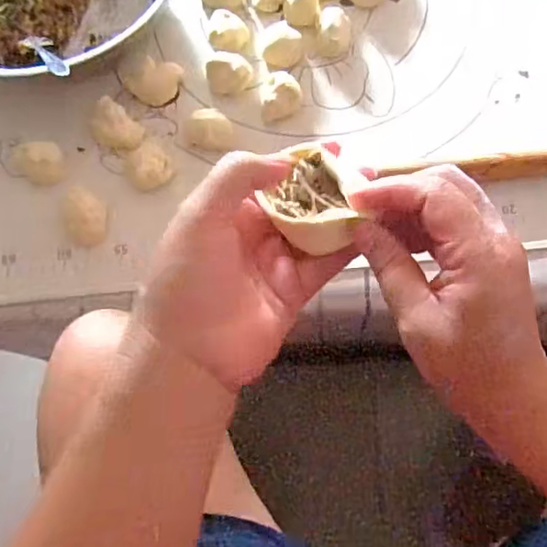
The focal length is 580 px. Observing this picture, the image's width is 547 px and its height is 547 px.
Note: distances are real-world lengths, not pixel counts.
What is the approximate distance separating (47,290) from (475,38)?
478mm

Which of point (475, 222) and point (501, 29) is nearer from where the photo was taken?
point (475, 222)

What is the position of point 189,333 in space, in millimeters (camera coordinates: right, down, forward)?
(-35, 23, 258)

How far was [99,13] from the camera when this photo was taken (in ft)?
1.986

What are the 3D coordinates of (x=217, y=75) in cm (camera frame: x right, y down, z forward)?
(-5.3, -19.4, 54.3)

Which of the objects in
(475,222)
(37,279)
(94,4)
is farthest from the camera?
(94,4)

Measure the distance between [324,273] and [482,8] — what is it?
0.426m

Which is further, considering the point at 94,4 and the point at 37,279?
the point at 94,4

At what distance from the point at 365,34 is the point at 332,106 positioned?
97 millimetres

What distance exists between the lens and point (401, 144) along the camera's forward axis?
0.540 metres

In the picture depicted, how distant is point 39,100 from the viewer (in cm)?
56.3

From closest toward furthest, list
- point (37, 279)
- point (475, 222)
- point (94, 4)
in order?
1. point (475, 222)
2. point (37, 279)
3. point (94, 4)

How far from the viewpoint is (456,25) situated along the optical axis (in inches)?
22.09

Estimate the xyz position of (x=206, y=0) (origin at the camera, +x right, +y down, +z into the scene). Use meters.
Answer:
(-0.072, -0.294, 0.587)

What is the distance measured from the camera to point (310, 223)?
0.281 m

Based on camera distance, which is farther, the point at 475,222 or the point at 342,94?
the point at 342,94

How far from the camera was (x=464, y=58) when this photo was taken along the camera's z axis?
0.549 meters

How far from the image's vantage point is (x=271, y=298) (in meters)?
0.294

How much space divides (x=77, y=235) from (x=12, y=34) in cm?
23.5

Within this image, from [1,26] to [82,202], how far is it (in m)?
0.218

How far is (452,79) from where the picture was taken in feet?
1.795

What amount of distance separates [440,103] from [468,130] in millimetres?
40

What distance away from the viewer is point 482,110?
1.775 ft
